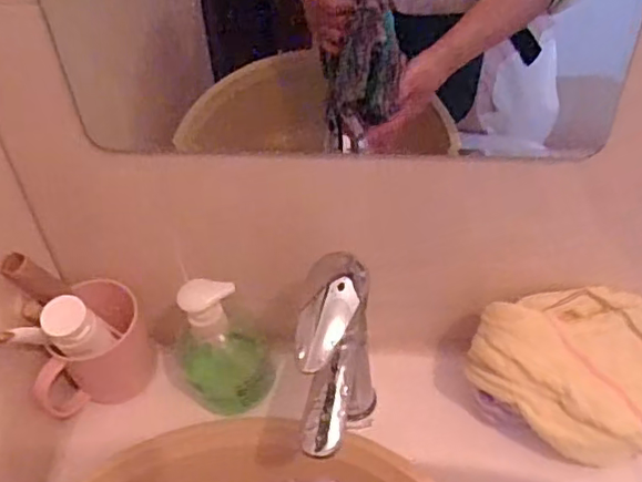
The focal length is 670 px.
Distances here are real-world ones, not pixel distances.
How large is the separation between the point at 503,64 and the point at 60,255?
61.1 cm

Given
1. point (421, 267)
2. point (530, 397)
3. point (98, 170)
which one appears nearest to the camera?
point (530, 397)

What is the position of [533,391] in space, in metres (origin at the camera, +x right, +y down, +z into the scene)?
(0.178, 0.126, 0.552)

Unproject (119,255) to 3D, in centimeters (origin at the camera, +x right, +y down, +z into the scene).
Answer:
(-19.3, 1.4, 64.2)

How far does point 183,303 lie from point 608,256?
455 millimetres

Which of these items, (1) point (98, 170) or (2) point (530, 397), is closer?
(2) point (530, 397)

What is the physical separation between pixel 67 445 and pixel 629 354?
1.770ft

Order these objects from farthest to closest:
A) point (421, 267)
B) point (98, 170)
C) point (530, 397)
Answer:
point (421, 267)
point (98, 170)
point (530, 397)

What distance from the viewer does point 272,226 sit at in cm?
64.0

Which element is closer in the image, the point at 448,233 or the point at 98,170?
the point at 98,170

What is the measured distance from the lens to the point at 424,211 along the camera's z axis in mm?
679

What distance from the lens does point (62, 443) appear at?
0.645 metres

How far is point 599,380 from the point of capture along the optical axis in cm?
56.6

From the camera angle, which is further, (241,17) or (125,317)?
(241,17)

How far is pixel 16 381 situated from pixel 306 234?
0.286 metres

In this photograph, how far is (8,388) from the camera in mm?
567

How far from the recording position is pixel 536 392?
21.75 inches

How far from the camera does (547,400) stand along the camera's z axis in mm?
553

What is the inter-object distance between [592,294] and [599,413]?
105 millimetres

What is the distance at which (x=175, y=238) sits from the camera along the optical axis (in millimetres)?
640

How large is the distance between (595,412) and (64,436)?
488 mm

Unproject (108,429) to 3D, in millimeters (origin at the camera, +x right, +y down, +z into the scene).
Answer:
(-217, 192, 682)

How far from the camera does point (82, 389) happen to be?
64.0 cm
